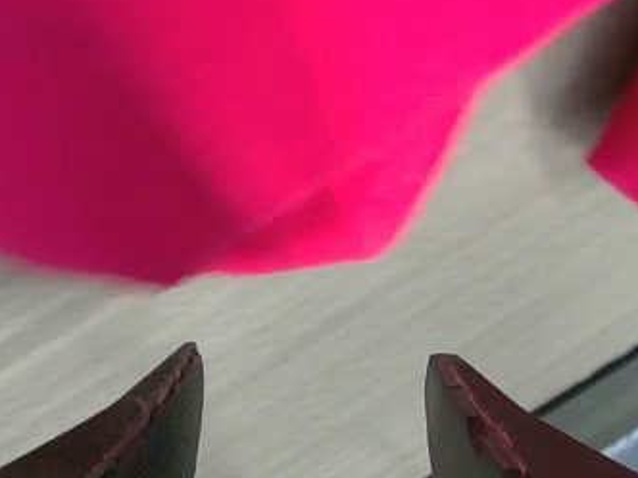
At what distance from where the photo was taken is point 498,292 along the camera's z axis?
24.8cm

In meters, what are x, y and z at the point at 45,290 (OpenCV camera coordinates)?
(-0.056, 0.011, 0.156)

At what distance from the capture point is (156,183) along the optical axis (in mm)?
143

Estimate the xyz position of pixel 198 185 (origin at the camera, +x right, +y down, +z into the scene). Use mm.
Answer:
(-23, -10, 148)

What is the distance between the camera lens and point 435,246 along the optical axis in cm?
21.1

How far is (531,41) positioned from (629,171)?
4.6 centimetres

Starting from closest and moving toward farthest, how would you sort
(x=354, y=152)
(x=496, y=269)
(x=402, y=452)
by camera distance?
(x=354, y=152) < (x=496, y=269) < (x=402, y=452)

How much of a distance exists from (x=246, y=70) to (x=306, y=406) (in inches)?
5.47

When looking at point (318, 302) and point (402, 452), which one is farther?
point (402, 452)

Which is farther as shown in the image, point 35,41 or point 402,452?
point 402,452

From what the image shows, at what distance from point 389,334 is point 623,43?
0.107m

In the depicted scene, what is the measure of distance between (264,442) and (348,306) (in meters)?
0.066

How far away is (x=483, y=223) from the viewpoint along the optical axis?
0.213 m

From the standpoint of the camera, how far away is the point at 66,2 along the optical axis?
11.3cm

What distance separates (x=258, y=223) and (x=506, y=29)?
0.213ft

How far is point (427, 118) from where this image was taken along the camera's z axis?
0.537ft

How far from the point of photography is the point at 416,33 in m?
0.144

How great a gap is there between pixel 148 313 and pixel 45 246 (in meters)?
0.038

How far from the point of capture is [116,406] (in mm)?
111

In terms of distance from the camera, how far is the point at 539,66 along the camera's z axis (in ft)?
0.576

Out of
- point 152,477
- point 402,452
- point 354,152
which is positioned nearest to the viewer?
point 152,477

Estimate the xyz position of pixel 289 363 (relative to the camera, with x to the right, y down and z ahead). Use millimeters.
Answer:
(-9, 37, 220)
